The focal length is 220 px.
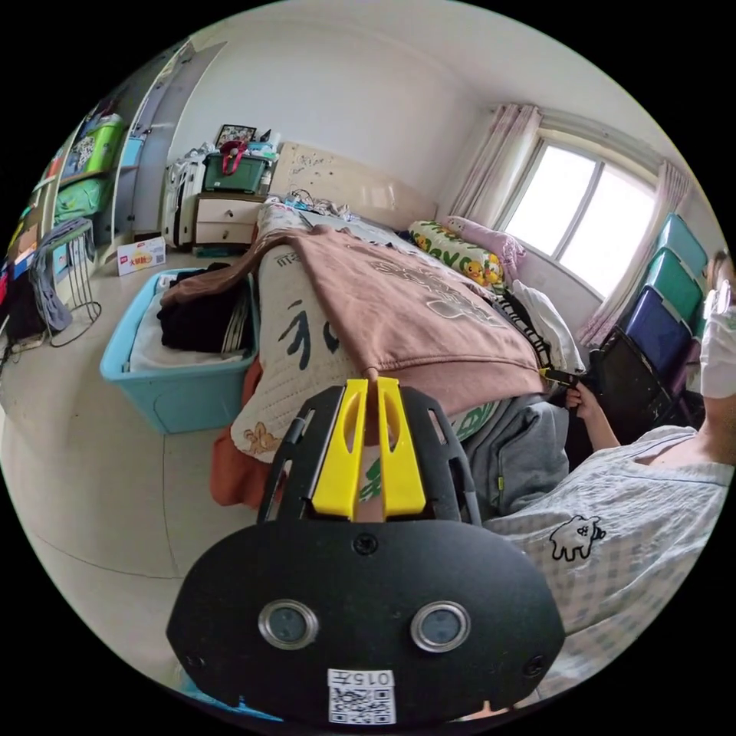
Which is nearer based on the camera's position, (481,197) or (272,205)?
(272,205)

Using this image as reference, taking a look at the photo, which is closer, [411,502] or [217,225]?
[411,502]

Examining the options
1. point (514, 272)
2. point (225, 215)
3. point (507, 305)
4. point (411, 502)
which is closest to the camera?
point (411, 502)

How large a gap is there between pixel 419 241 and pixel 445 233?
0.949ft

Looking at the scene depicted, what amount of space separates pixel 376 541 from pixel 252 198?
2.309 meters

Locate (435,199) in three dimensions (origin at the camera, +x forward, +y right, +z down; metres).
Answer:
(2.321, 0.911, -2.428)

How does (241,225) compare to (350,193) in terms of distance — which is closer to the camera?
(241,225)

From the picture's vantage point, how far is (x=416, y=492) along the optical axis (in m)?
0.064

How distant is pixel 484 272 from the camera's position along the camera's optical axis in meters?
1.628

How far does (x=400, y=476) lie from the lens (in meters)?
0.069

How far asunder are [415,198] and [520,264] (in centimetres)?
159.2

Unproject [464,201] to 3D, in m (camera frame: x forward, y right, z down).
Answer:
(2.007, 1.180, -2.161)

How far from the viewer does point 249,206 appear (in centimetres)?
134.0

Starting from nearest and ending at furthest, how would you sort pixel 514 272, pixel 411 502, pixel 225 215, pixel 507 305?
pixel 411 502 < pixel 507 305 < pixel 225 215 < pixel 514 272

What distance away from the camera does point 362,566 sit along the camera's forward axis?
0.132 feet

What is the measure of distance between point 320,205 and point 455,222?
4.604 feet

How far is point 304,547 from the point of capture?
0.145 ft

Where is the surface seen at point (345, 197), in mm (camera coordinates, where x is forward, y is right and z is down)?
(1987, -276, -2054)

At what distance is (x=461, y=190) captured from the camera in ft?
6.666

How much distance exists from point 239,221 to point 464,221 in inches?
86.05

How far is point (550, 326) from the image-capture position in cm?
67.4

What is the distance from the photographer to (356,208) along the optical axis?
2.121m
